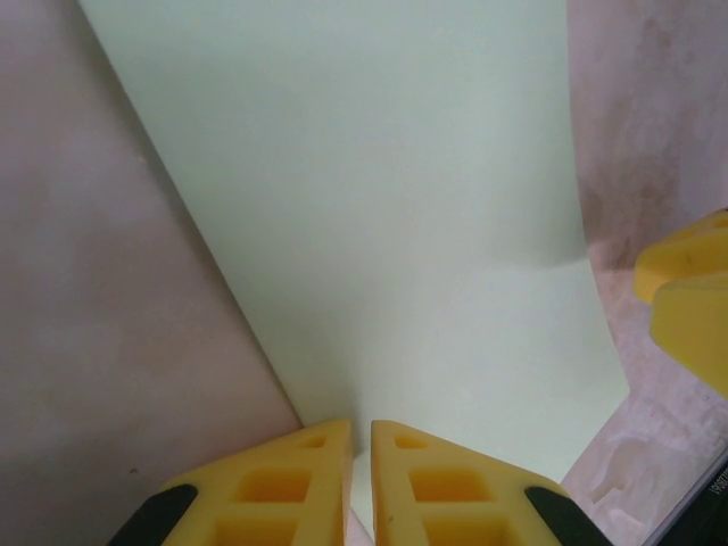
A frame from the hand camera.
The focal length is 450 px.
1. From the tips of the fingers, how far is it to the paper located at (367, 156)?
0.058 m, roughly.
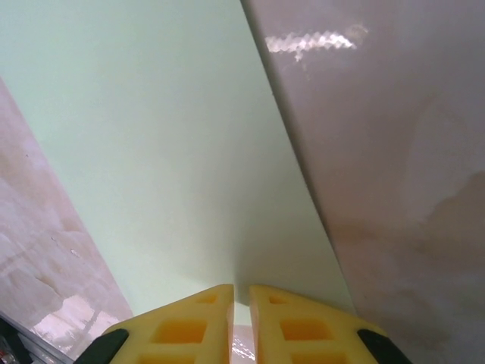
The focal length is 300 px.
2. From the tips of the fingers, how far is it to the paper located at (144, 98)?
0.066 m, roughly.
